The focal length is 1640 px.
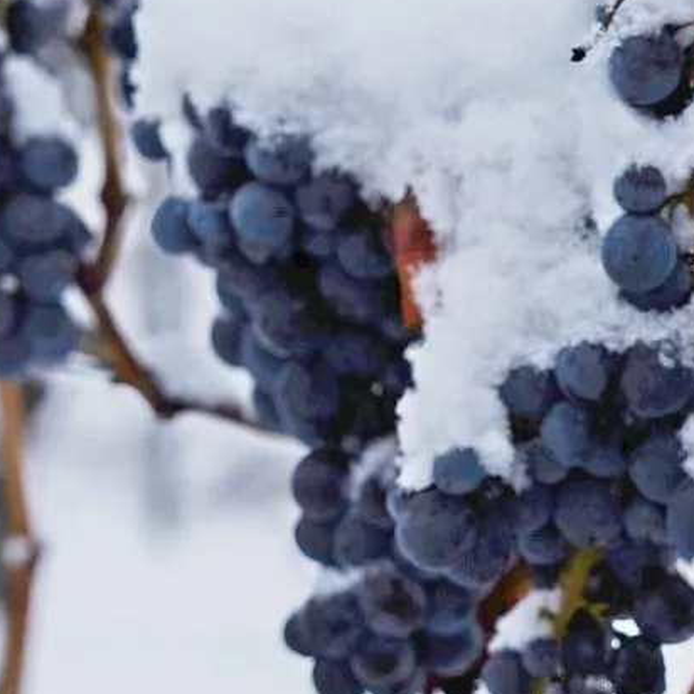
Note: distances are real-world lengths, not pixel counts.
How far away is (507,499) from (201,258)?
0.18m

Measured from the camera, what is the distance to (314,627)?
24.3 inches

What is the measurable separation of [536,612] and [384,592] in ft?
0.18

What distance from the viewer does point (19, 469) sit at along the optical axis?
1062 millimetres

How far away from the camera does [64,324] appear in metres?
0.80

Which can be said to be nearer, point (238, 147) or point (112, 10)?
point (238, 147)

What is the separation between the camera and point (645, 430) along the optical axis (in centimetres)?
49

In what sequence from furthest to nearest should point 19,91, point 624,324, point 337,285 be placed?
point 19,91 → point 337,285 → point 624,324

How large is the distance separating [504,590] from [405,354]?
0.32 ft

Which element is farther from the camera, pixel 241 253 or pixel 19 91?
pixel 19 91

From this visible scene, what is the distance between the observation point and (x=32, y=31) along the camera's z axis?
0.82 meters

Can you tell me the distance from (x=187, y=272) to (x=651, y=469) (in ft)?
15.1

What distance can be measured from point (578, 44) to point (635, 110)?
1.3 inches

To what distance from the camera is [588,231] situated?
0.51 metres

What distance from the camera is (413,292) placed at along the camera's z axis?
0.53 m

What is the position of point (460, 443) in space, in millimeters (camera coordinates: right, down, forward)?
(35, 30, 502)

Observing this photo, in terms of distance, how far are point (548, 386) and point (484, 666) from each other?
0.14 metres

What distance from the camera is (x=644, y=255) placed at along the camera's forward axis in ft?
1.51

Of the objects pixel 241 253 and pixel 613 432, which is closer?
pixel 613 432

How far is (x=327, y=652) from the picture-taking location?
0.62 meters

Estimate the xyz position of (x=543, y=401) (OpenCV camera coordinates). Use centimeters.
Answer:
(6, 2, 50)

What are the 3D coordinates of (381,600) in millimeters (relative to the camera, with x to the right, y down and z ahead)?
(12, 88, 566)

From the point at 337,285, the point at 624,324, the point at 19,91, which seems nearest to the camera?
the point at 624,324
